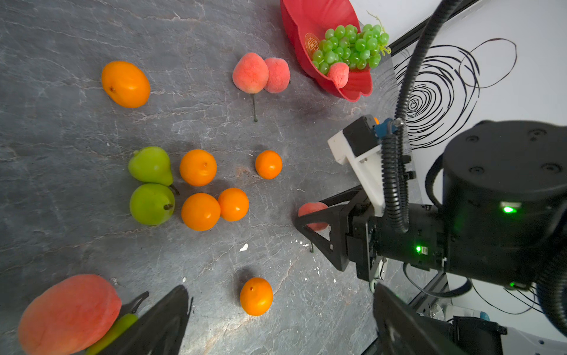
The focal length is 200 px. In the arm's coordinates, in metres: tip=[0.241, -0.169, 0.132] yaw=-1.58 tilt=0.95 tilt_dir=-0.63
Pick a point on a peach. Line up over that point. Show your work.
Peach: pixel (251, 74)
Spot straight below the gripper: (195, 266)
Gap right in the image: about 0.032 m
Gap up in the image: about 0.196 m
Image right, in the arm's axes = (cos(yaw), sin(yaw)) = (cos(-1.58), sin(-1.58)) = (-0.009, -1.000)
Image up, in the arm's axes = (-sin(yaw), cos(yaw)) = (1.000, -0.009)
Move = gap right * image right + gap up * image up = 0.032 * (-0.009, -1.000) + 0.196 * (1.000, -0.009) = (0.196, -0.034) m
Target = tip + move = (0.241, -0.169) + (0.196, -0.034) = (0.437, -0.203) m
Length of the move = sqrt(0.196^2 + (-0.034)^2) = 0.199 m
Lined up to begin with (within 0.02 m)? 0.199 >= 0.02, so no
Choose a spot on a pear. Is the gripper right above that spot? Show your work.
Pear: pixel (150, 164)
Spot straight below the gripper: (195, 266)
Gap right in the image: about -0.050 m
Gap up in the image: about 0.077 m
Image right, in the arm's axes = (cos(yaw), sin(yaw)) = (cos(-1.58), sin(-1.58)) = (-0.009, -1.000)
Image up, in the arm's axes = (-sin(yaw), cos(yaw)) = (1.000, -0.009)
Move = gap right * image right + gap up * image up = -0.050 * (-0.009, -1.000) + 0.077 * (1.000, -0.009) = (0.077, 0.049) m
Target = tip + move = (0.241, -0.169) + (0.077, 0.049) = (0.318, -0.120) m
Length of the move = sqrt(0.077^2 + 0.049^2) = 0.091 m
Lined up (within 0.02 m)? 0.091 >= 0.02, so no
